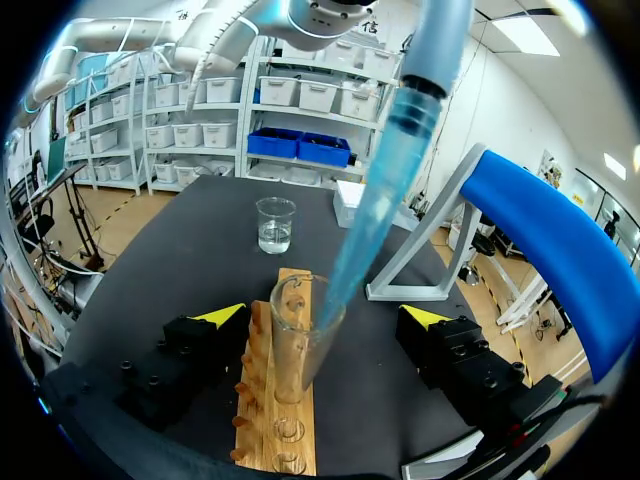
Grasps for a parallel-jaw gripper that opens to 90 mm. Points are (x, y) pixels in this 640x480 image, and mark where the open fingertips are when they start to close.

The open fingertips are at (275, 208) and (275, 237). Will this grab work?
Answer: Yes

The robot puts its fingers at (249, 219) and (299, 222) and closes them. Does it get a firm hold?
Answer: Yes

